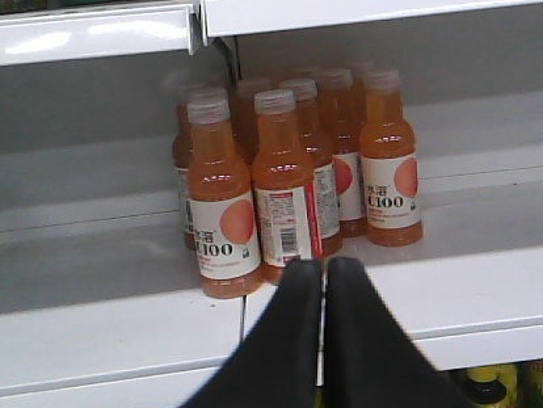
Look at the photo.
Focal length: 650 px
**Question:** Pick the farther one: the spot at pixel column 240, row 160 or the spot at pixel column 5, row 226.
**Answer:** the spot at pixel column 5, row 226

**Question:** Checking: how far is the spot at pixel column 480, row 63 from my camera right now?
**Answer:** 82.0 cm

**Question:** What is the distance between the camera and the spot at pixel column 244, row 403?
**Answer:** 7.5 cm

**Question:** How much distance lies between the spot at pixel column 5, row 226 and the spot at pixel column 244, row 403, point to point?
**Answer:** 88.0 cm

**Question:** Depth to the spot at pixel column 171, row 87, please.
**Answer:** 83.1 cm

